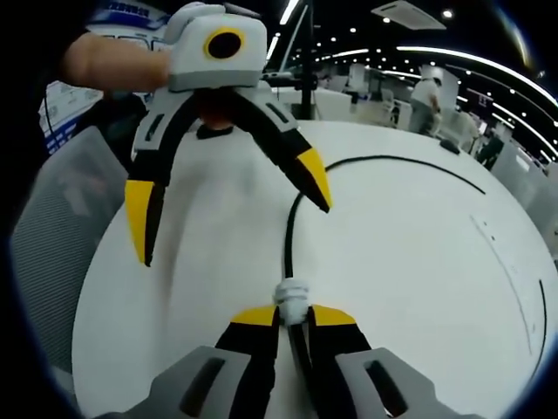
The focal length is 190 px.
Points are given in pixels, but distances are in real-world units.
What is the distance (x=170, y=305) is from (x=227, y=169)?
21.2 centimetres

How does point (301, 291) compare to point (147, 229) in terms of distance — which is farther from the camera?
point (301, 291)

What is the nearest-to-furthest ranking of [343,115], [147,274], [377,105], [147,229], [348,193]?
[147,229], [147,274], [348,193], [343,115], [377,105]

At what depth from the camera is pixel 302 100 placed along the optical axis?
0.570 m

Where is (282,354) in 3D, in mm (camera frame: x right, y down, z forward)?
(-2, 90, 96)

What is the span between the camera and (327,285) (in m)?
0.135

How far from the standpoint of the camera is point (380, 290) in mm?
128

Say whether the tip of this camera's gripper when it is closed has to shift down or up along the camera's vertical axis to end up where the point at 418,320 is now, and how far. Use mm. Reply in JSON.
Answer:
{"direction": "down", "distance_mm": 23}

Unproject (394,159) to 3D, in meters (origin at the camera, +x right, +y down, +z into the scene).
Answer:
(0.220, -0.115, 0.314)

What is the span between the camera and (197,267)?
145mm

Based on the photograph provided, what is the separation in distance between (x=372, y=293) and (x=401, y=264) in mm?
46

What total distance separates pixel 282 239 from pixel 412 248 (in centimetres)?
13.6

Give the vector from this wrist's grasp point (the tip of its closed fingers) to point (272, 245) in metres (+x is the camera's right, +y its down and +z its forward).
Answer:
(-0.016, -0.035, 0.039)

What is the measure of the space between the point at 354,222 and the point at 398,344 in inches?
5.08

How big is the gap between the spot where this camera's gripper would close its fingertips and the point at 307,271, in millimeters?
29

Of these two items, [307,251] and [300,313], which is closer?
[300,313]

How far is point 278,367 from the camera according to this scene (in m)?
0.089

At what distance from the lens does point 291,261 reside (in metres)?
0.145

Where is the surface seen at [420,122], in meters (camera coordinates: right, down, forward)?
(2.603, -1.804, 2.506)

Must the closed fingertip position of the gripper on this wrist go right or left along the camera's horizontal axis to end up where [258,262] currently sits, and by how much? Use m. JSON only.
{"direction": "left", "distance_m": 0.027}

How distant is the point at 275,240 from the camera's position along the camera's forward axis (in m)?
0.169

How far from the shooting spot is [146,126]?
8.5 centimetres

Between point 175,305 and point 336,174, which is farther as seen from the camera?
point 336,174

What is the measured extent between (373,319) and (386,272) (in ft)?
0.152

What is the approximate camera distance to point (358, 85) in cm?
402.5

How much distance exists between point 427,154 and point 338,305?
19.05 inches

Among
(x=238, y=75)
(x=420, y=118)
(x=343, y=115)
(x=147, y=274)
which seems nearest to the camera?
(x=238, y=75)
